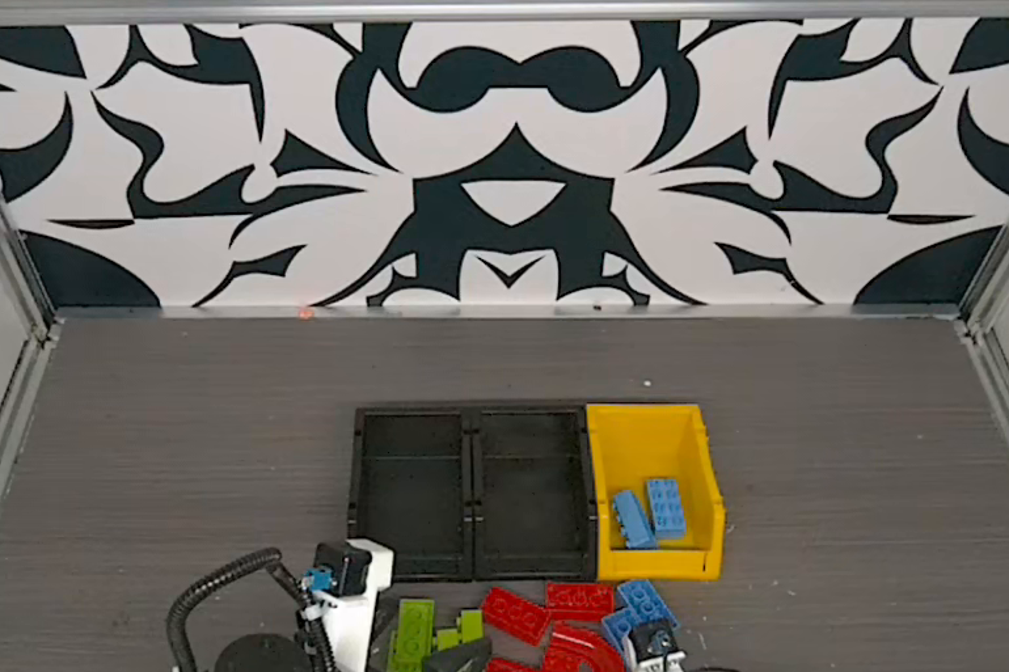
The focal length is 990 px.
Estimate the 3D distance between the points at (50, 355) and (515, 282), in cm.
58.6
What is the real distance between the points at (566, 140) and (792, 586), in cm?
53.5
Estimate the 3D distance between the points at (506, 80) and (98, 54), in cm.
42.0
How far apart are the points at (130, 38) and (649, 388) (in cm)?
67.7
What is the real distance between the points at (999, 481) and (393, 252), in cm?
74.7
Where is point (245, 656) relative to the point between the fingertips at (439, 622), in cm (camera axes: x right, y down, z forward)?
-11.0, -1.5, -17.3
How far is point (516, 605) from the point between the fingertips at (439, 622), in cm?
21.8
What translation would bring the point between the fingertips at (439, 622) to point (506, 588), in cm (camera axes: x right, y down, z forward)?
6.1, 1.3, 22.8
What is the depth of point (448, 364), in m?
1.243
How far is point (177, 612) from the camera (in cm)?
53.1
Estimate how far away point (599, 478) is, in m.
0.991
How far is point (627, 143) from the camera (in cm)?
110.9
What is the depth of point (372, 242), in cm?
120.6
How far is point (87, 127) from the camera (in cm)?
107.9
